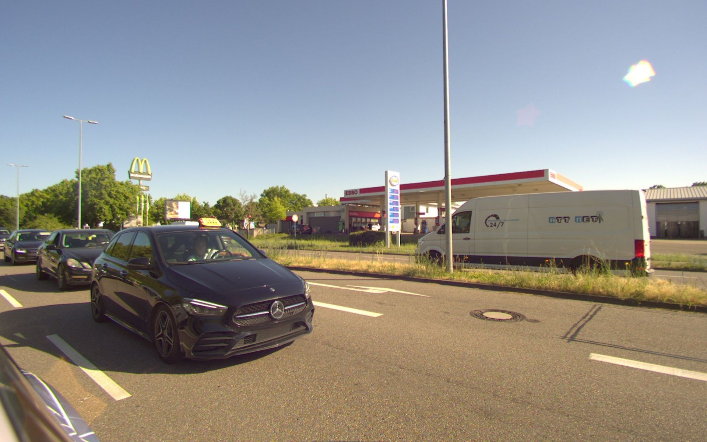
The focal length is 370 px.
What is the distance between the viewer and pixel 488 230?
11.5m

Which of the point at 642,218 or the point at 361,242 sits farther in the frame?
the point at 361,242

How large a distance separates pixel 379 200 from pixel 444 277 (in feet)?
136

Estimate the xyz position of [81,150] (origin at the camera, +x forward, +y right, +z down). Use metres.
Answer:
(30.19, -21.90, -5.52)

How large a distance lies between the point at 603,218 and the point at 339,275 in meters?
7.19

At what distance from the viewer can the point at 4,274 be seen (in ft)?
41.3

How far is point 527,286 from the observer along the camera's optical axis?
807 centimetres

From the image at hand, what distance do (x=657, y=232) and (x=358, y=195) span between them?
3633 cm

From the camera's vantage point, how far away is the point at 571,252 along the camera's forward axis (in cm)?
983

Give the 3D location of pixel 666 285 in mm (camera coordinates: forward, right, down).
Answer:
(7094, 6143, 1236)

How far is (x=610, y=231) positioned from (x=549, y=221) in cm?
141

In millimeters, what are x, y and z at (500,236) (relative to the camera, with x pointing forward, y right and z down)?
(11098, 4602, 493)

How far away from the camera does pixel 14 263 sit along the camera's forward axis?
49.6 ft

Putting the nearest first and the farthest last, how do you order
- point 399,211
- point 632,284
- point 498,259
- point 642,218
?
point 632,284 → point 642,218 → point 498,259 → point 399,211

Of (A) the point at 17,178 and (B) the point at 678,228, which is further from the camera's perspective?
(A) the point at 17,178

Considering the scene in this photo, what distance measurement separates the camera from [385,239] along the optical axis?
31058mm

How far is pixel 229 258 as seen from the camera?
6008mm

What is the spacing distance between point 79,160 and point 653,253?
36500 millimetres

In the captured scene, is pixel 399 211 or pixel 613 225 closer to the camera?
pixel 613 225

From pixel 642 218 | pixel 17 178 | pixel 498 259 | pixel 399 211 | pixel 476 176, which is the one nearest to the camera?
pixel 642 218

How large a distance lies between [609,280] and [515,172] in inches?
1080

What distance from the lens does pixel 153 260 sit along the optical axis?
5221 mm

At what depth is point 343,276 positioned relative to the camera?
10870 mm
